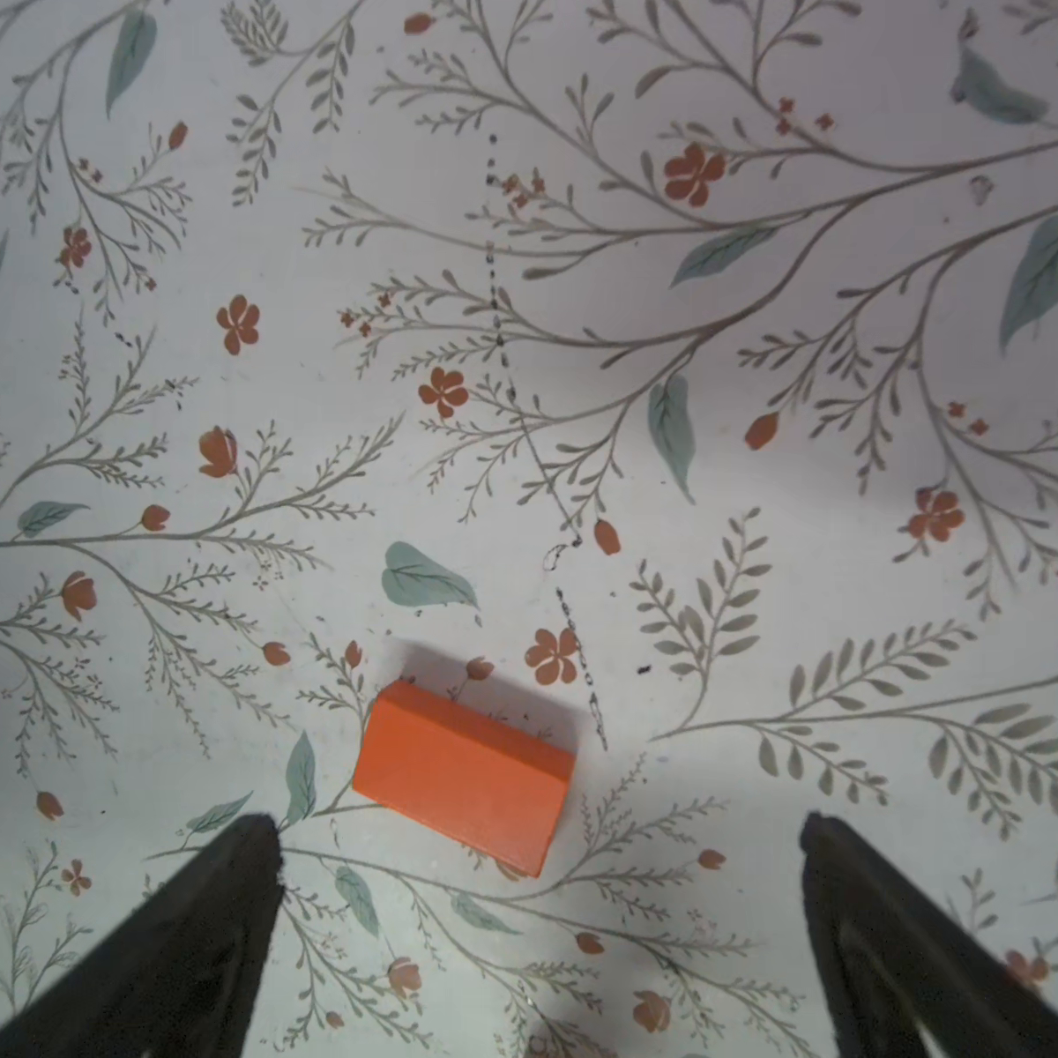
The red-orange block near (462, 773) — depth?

Estimated at 0.167 m.

